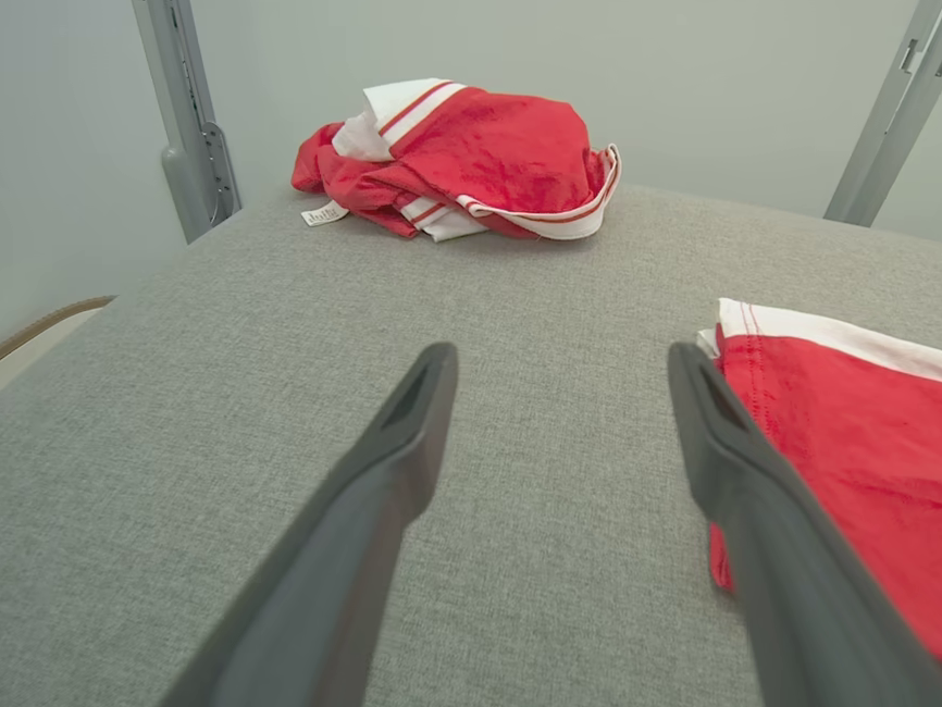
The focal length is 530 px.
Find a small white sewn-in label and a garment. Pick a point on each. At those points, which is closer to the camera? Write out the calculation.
Small white sewn-in label: pixel (329, 213), depth ≈ 38.5 cm
Garment: pixel (459, 161), depth ≈ 34.9 cm
Depths: 34.9 < 38.5
Closer: garment
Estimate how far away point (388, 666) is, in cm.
17.6
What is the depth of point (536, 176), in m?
0.339
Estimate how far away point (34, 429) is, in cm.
22.9
